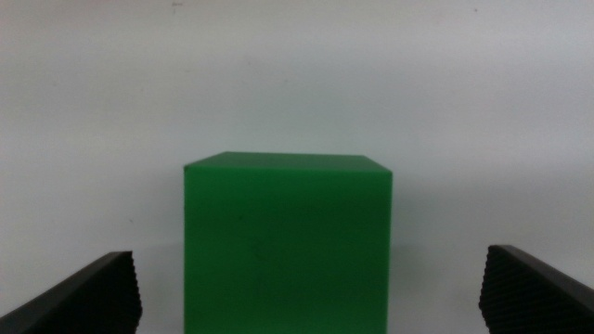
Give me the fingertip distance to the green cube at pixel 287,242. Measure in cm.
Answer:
The green cube at pixel 287,242 is located 1.7 cm from the end effector's fingertips.
